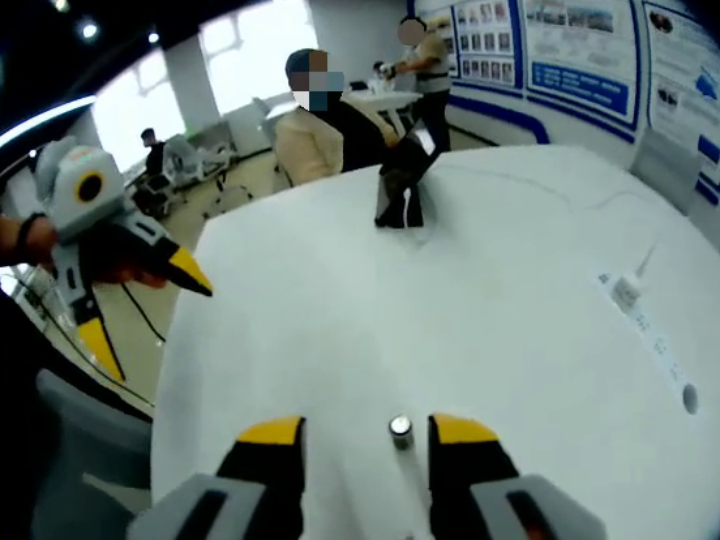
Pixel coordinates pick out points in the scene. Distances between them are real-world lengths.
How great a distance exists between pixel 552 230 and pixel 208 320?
50.9cm

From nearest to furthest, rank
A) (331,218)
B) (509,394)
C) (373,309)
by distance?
(509,394), (373,309), (331,218)

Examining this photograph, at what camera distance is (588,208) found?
370mm

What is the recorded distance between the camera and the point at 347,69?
3285 millimetres

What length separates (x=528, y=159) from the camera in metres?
0.546

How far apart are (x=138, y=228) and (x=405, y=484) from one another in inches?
11.75

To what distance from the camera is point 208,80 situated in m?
2.830

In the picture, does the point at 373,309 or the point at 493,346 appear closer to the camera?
the point at 493,346

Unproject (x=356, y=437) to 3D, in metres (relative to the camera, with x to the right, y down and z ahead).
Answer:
(-0.004, 0.134, 0.191)

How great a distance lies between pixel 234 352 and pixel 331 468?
17.0cm

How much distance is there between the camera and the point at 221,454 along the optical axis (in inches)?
7.36

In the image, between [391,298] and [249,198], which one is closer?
[391,298]

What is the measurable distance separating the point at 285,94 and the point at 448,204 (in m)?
3.994

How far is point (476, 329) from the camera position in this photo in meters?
0.247

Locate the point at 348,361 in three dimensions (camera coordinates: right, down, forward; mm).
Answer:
(-11, 86, 247)

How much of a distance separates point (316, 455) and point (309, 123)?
35.68 inches

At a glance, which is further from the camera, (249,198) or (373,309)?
(249,198)

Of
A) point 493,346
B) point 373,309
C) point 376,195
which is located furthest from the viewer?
point 376,195

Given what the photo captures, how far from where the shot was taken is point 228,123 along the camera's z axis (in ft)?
11.140

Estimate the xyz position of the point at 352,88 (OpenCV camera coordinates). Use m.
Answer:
(-0.089, -1.909, 2.413)

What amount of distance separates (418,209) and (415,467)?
13.78 inches

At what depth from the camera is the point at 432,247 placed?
350mm

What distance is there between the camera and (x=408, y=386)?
0.713 ft
